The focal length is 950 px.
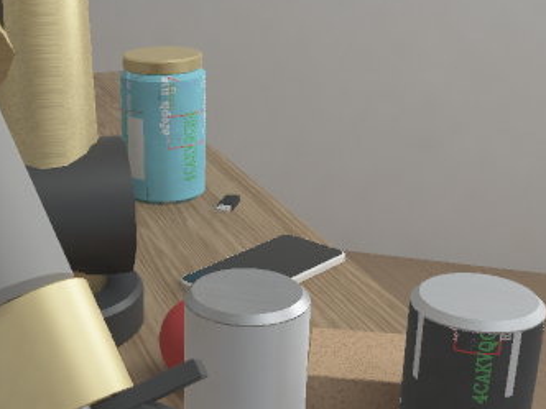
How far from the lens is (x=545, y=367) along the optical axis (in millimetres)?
2524

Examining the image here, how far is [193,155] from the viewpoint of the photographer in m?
0.98

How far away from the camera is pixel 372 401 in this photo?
1.865 ft

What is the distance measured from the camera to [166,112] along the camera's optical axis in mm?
946

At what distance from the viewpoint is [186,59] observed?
0.94 m

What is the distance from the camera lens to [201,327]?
0.48 metres

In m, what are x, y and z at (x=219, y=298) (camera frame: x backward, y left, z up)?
(-0.490, 0.028, -0.048)

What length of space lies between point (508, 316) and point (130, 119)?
1.834ft

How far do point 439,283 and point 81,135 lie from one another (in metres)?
0.28

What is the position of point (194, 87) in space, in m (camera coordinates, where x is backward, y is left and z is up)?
(-0.955, 0.078, 0.116)

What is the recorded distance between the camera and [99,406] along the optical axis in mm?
264

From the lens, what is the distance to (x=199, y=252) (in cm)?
86.7

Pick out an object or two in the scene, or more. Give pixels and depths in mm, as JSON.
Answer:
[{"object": "can", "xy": [466, 396], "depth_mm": 488}, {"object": "box", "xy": [354, 388], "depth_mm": 567}, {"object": "jar", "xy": [165, 122], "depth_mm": 949}]
